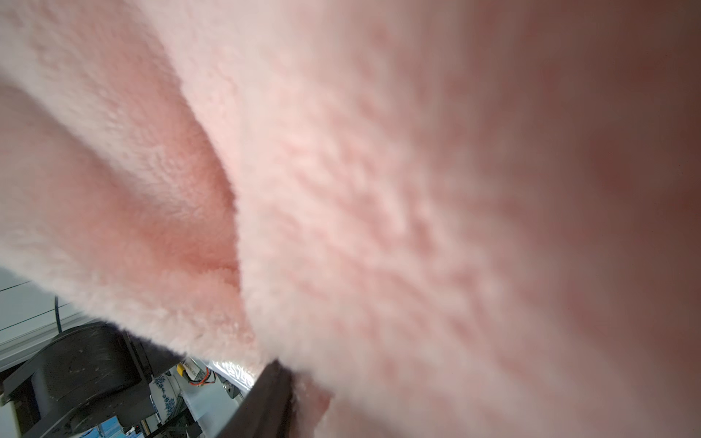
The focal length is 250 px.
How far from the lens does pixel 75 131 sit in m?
0.063

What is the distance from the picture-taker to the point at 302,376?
0.069 meters

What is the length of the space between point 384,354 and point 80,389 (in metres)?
0.314

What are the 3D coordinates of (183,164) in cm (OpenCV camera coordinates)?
(-4.6, -1.5, 7.1)

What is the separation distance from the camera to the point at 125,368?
246 millimetres

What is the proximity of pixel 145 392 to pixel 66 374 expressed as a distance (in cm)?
6.6

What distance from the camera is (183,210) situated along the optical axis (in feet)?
0.256

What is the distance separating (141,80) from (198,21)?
21mm

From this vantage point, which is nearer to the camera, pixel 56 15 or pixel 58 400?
pixel 56 15

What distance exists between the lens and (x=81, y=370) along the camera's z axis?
0.747 ft

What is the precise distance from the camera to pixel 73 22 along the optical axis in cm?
5.8

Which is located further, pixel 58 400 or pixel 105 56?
pixel 58 400

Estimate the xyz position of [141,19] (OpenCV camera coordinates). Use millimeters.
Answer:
(-49, -45, 60)

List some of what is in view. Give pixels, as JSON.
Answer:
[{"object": "towel", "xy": [378, 190]}]

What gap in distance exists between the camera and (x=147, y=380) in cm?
26.0

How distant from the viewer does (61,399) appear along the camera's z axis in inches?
8.40

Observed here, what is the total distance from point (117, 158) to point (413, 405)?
0.326ft

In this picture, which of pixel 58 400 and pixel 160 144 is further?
pixel 58 400
